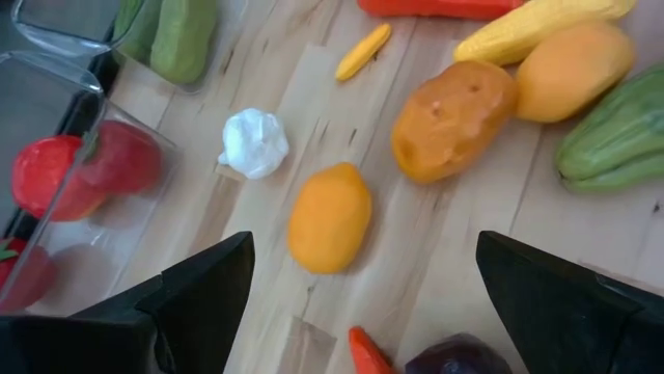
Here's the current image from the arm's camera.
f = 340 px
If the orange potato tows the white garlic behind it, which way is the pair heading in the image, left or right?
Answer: right
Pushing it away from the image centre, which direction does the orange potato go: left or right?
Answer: right
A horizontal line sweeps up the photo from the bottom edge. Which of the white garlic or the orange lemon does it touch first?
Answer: the orange lemon
